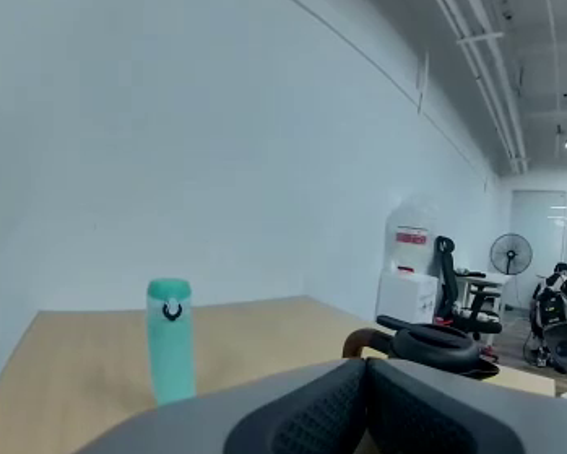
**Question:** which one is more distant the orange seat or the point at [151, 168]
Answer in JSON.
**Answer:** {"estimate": null}

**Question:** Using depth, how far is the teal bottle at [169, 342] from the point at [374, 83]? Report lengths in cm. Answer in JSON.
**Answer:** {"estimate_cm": 170}

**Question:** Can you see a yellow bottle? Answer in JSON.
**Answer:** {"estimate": false}

